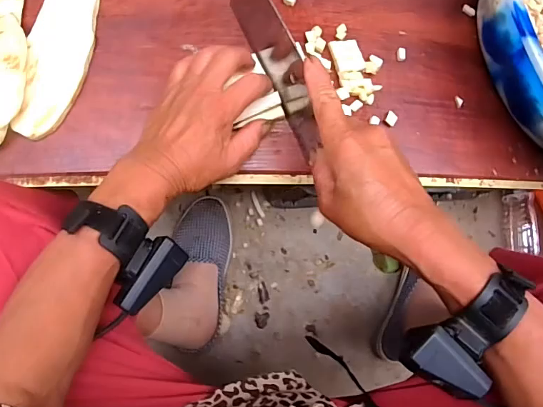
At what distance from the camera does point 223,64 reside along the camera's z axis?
350 millimetres

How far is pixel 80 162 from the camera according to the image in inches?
14.91

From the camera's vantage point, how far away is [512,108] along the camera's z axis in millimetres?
436

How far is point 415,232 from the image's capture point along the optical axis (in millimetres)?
272

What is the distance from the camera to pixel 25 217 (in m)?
0.297

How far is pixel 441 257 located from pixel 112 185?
24.0 centimetres

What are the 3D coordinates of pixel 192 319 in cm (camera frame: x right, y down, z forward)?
(-10.1, 14.8, 54.3)

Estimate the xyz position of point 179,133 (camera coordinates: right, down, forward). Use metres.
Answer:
(-0.073, -0.056, 0.339)

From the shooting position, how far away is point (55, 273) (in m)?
0.263

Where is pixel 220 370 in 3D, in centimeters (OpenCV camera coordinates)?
(-7.9, 25.9, 64.8)

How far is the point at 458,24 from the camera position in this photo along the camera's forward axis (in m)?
0.460

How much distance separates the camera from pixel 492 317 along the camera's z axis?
0.833 ft

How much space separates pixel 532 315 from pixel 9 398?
33.4 cm

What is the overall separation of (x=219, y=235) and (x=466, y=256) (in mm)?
411

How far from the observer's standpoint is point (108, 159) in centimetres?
38.2
